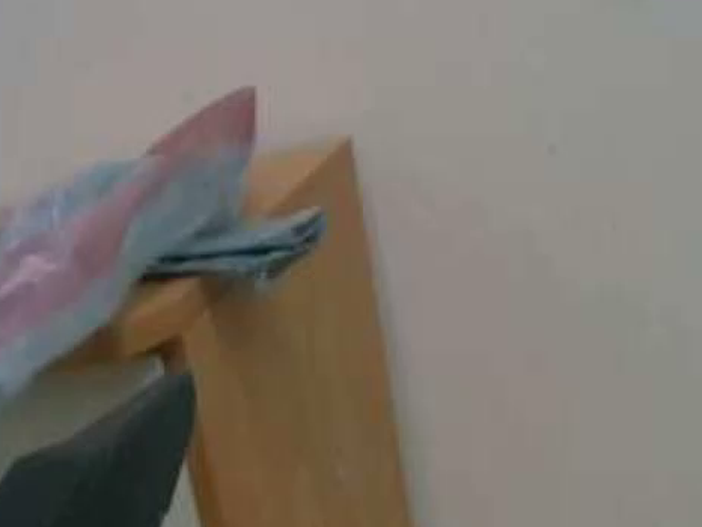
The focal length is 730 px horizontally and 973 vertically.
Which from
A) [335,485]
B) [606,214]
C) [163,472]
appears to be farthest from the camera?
[606,214]

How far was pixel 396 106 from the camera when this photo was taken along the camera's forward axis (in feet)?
2.114

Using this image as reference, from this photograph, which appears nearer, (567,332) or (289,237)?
(289,237)

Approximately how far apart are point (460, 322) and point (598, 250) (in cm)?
13.6

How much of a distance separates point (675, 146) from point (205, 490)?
0.446 metres

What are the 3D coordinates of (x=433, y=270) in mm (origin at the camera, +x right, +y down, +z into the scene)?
(77, 5, 672)

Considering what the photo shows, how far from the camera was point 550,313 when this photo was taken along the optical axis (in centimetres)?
65.7

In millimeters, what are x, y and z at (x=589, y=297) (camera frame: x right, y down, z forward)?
(216, 23, 644)

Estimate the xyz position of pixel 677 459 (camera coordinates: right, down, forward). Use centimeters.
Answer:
(30.9, 14.0, 66.2)

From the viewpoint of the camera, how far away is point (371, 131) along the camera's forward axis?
0.655m

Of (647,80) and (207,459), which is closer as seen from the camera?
(207,459)

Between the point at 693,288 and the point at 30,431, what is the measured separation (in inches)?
20.53

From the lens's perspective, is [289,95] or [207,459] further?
[289,95]

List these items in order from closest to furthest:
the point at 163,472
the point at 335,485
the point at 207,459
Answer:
the point at 163,472 < the point at 207,459 < the point at 335,485

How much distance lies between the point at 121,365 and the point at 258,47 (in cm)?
36.1

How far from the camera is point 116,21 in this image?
68.7cm

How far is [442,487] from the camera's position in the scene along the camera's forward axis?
0.722 meters

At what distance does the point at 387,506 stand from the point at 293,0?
1.092 ft

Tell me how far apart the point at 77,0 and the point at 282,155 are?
211 millimetres

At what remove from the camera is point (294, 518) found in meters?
0.434

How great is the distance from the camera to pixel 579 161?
0.619 meters

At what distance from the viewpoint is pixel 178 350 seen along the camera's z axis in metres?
0.345

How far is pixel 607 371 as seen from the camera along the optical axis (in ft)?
2.156
